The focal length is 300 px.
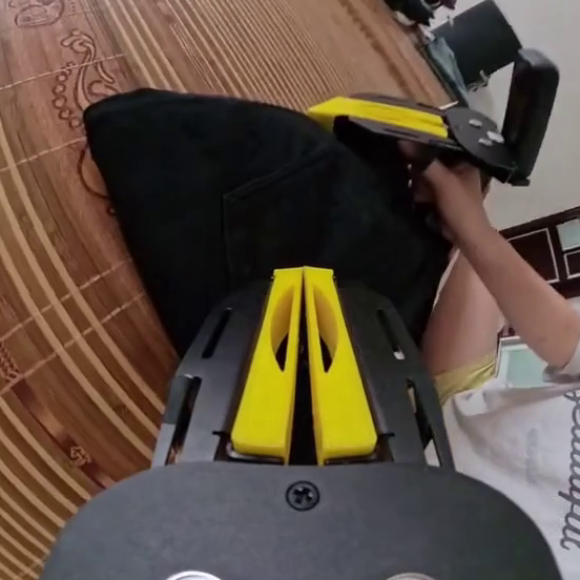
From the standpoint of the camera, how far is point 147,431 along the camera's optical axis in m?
0.214

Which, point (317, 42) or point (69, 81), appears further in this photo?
point (317, 42)

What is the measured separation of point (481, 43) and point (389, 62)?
10.059ft

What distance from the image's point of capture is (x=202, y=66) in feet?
0.950

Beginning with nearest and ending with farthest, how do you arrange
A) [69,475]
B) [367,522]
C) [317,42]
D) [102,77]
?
[367,522]
[69,475]
[102,77]
[317,42]

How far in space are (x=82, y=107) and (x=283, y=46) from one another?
353 millimetres

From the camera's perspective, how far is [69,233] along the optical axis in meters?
0.195

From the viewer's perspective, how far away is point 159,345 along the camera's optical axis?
0.765 feet

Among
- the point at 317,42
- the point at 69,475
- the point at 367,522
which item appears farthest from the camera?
the point at 317,42

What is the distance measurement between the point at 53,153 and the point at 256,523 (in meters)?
0.285

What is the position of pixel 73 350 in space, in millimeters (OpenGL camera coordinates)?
(-163, -48, -187)

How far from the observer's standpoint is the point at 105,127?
0.189 meters

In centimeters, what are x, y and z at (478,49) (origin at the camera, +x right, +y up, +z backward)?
(207.8, 261.3, -216.3)

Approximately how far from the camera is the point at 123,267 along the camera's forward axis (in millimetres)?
222

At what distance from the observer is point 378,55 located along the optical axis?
0.623m

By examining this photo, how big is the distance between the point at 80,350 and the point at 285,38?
543 millimetres

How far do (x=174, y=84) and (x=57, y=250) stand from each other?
8.59 inches

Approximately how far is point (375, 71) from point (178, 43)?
52.9 cm

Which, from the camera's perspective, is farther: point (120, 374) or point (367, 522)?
point (120, 374)

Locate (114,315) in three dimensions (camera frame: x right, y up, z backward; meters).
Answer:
(-0.140, -0.022, -0.212)

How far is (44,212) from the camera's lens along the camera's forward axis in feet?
0.597

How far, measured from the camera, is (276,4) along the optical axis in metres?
0.402

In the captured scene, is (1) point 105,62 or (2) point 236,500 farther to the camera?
(1) point 105,62
